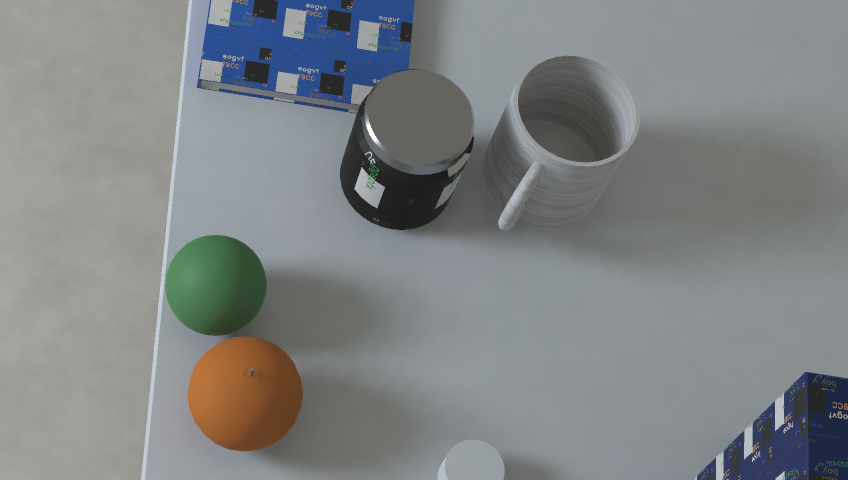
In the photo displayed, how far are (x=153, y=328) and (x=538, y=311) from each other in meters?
0.82

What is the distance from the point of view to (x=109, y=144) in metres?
2.08

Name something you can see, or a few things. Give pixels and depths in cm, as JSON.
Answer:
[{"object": "jar", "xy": [407, 149], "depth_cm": 118.7}]

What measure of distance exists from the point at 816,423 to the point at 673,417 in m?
0.22

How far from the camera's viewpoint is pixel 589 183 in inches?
48.70

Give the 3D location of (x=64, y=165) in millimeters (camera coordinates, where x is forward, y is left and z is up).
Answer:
(2057, 411, 85)

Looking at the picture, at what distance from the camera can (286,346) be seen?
121.7 cm

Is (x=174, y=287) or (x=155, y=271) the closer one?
(x=174, y=287)

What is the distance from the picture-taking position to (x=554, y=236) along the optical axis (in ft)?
4.24

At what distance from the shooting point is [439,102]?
47.52 inches

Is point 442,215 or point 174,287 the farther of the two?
point 442,215

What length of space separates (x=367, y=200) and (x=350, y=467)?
185 mm

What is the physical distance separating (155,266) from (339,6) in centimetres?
76.7

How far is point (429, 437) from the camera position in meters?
1.21

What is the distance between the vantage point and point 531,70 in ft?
4.06

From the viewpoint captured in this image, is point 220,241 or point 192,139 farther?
point 192,139

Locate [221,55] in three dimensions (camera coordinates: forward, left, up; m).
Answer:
(1.288, 0.145, 0.132)

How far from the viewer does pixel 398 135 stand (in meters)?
1.19
